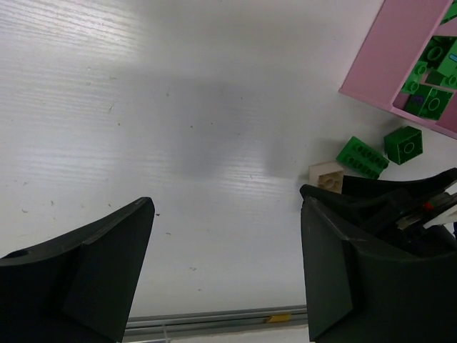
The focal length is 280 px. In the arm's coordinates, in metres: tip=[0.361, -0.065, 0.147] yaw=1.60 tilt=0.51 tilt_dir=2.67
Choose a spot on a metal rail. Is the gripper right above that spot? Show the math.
Metal rail: pixel (214, 318)
Spot straight below the gripper: (186, 133)
Offset right in the picture ~ 0.025 m
Offset up in the picture ~ -0.281 m
Picture right, in the arm's axes = (cos(yaw), sin(yaw)) = (cos(1.60), sin(1.60)) = (-0.029, 1.000)
Picture up, in the arm's axes = (-sin(yaw), cos(yaw)) = (-1.000, -0.029)
Move = offset right * picture right + offset up * picture up = 0.025 * (-0.029, 1.000) + (-0.281) * (-1.000, -0.029) = (0.280, 0.033) m
Goal = tip + move = (0.361, -0.065) + (0.280, 0.033) = (0.641, -0.032) m
Distance to move = sqrt(0.280**2 + 0.033**2) = 0.282 m
Lined up (within 0.02 m)? 0.282 >= 0.02, so no
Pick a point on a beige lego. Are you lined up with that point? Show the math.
Beige lego: pixel (327, 175)
Spot straight below the gripper: (186, 133)
Offset right in the picture ~ 0.152 m
Offset up in the picture ~ -0.055 m
Picture right, in the arm's axes = (cos(yaw), sin(yaw)) = (cos(1.60), sin(1.60)) = (-0.029, 1.000)
Picture up, in the arm's axes = (-sin(yaw), cos(yaw)) = (-1.000, -0.029)
Move = offset right * picture right + offset up * picture up = 0.152 * (-0.029, 1.000) + (-0.055) * (-1.000, -0.029) = (0.051, 0.154) m
Goal = tip + move = (0.361, -0.065) + (0.051, 0.154) = (0.412, 0.089) m
Distance to move = sqrt(0.051**2 + 0.154**2) = 0.162 m
Lined up (within 0.02 m)? 0.162 >= 0.02, so no
